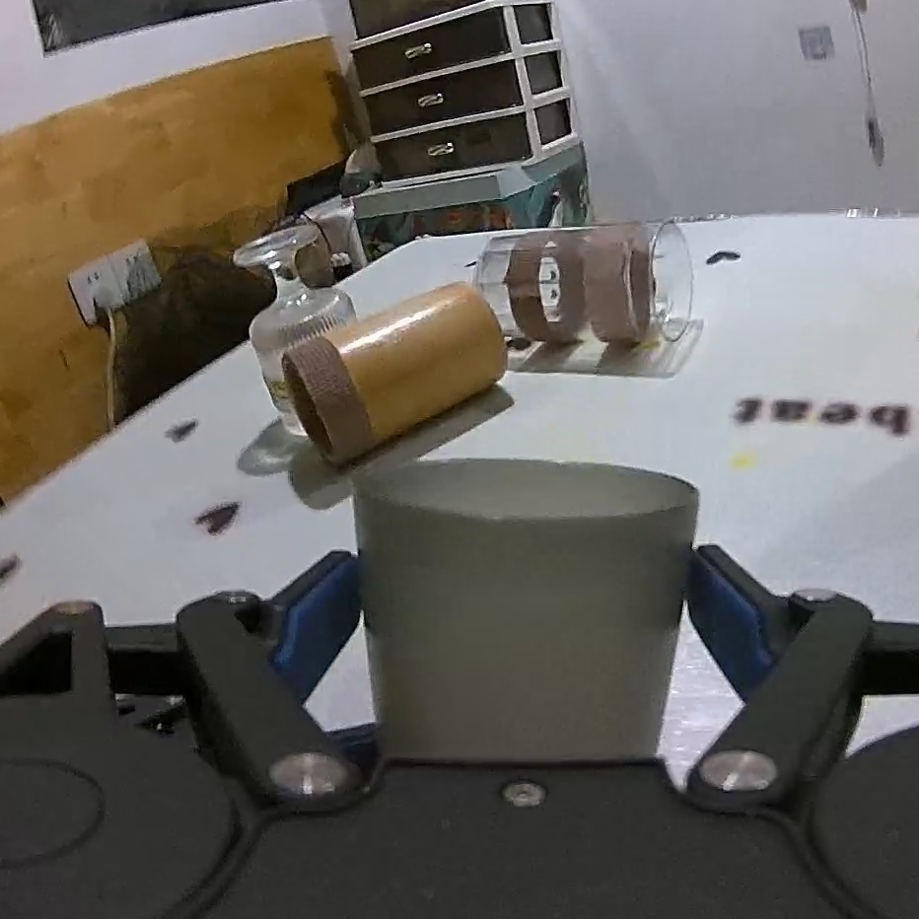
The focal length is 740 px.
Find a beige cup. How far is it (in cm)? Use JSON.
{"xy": [522, 593], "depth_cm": 10.6}
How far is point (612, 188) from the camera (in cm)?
136.1
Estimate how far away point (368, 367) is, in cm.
39.2
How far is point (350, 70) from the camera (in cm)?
151.1
